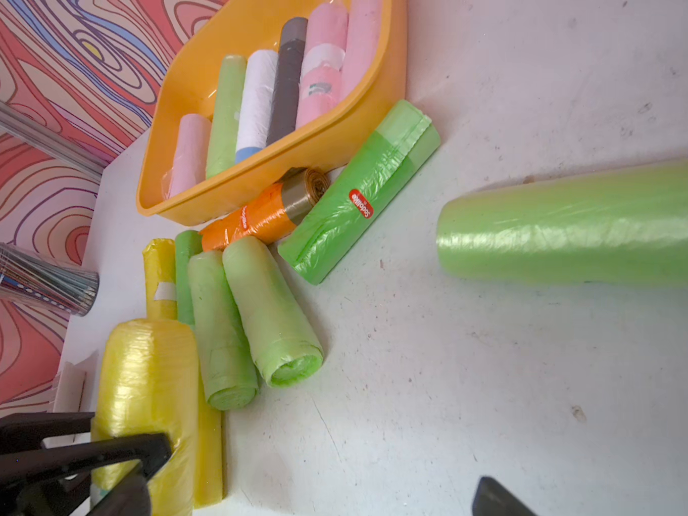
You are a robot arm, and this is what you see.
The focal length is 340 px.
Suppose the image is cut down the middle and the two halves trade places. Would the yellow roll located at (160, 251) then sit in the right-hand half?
yes

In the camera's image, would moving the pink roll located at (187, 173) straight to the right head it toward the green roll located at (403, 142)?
yes

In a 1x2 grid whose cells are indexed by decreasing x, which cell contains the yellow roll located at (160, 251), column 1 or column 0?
column 1

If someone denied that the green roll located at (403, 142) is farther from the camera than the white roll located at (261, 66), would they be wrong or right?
right

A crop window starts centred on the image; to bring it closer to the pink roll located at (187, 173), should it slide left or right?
left

